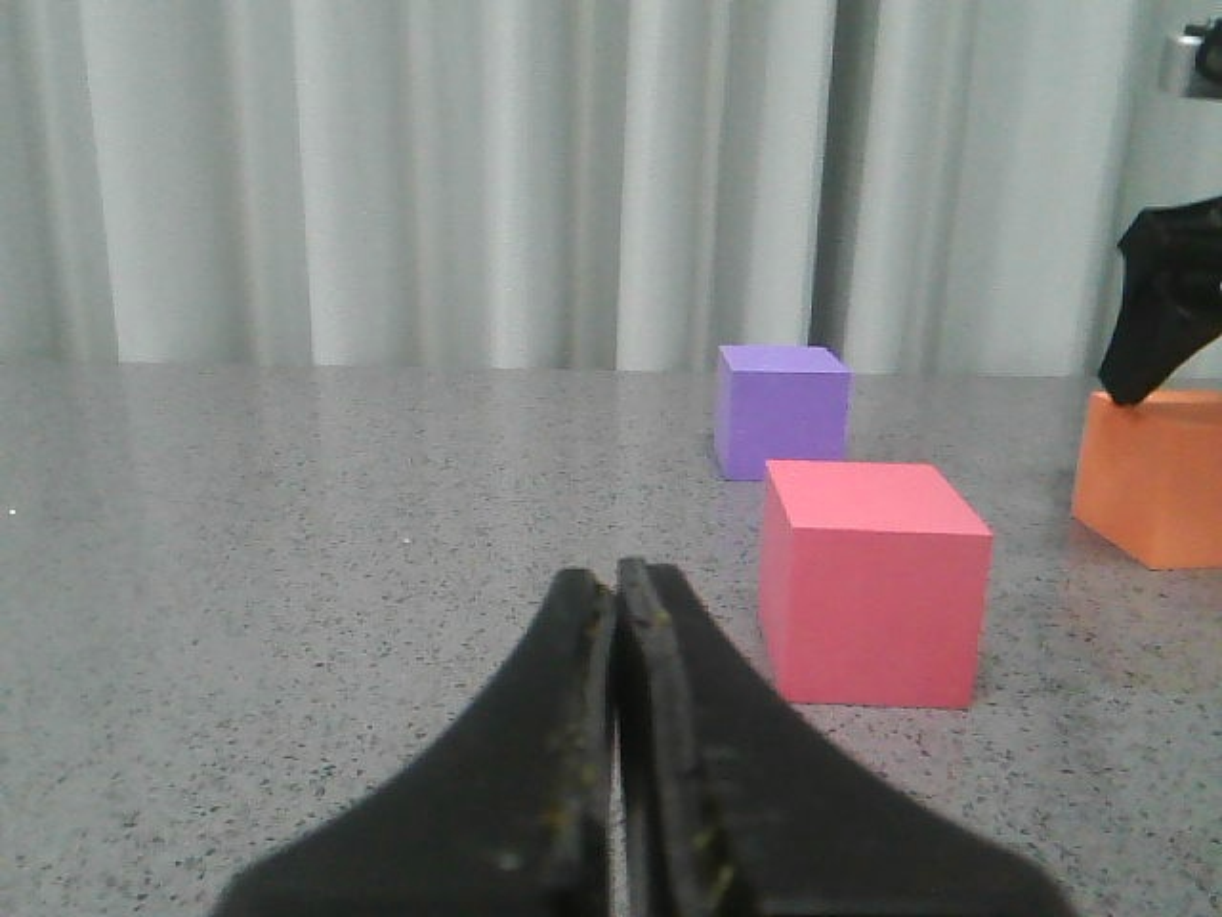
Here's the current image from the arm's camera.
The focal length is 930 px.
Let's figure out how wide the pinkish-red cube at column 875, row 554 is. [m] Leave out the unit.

0.073

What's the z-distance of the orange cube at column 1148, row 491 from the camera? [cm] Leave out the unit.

39.7

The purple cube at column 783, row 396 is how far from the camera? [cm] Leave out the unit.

47.4

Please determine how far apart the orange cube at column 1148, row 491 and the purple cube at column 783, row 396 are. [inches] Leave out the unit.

6.5

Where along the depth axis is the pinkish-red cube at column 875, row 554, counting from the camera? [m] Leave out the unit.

0.281

